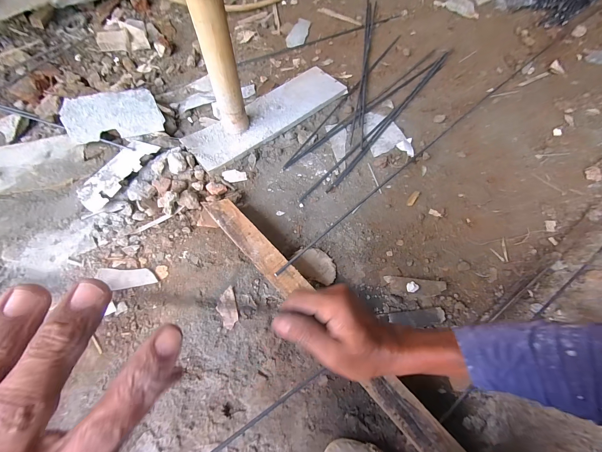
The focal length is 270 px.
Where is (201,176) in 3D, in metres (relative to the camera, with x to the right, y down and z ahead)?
(-0.268, -0.133, 0.715)

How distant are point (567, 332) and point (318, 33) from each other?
1.145 metres

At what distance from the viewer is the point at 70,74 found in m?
0.836

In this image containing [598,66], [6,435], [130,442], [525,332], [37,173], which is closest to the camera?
[6,435]

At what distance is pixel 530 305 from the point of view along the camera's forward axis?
0.593 m

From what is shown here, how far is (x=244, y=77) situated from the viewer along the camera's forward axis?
0.898 metres

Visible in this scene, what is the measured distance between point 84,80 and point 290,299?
3.363 ft

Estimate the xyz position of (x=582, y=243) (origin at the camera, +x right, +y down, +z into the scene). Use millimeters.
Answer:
(698, 44, 659)

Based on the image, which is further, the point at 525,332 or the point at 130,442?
the point at 130,442

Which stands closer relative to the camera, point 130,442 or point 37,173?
point 130,442

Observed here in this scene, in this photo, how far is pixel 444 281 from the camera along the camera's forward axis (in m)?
0.618

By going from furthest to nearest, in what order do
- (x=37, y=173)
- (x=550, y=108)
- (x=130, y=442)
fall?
1. (x=550, y=108)
2. (x=37, y=173)
3. (x=130, y=442)

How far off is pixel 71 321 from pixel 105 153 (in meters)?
0.759

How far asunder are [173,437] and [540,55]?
161.9 centimetres

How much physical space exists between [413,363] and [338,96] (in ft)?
2.714

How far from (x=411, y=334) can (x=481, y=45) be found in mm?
1241

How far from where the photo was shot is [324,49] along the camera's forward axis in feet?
3.215

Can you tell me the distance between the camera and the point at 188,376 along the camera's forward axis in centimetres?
51.0

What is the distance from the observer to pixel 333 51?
97.6cm

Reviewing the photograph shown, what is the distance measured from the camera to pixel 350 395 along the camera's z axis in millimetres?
522

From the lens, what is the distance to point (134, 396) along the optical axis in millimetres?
128

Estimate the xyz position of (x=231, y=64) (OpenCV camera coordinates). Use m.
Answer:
(-0.155, -0.362, 0.597)

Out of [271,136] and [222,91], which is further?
[271,136]
